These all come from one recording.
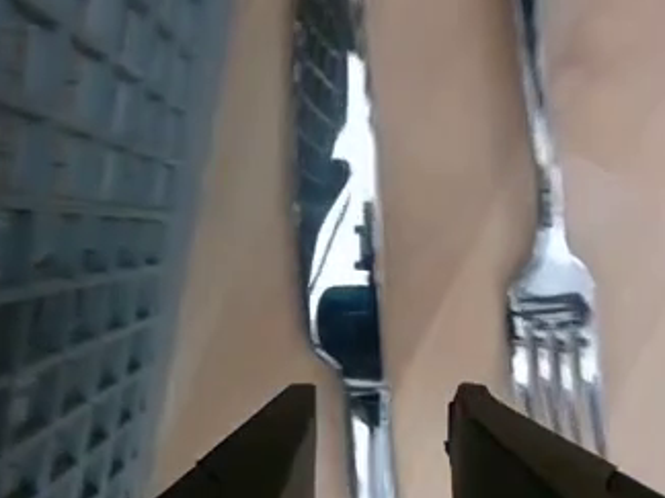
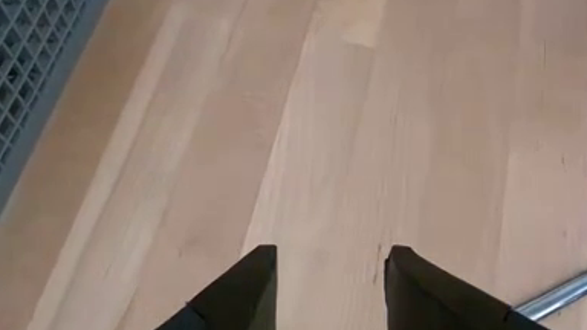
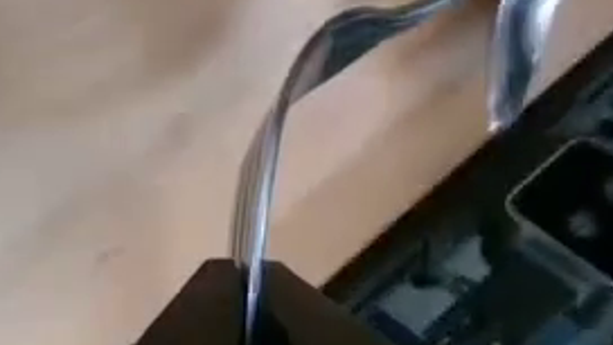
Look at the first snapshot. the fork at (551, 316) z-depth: 6.3 in
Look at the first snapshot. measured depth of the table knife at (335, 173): 6.4 in
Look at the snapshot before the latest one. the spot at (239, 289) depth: 3.2 in
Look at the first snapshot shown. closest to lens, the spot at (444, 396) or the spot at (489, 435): the spot at (489, 435)
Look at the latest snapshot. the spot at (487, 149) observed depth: 9.6 in
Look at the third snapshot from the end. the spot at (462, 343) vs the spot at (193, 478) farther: the spot at (462, 343)
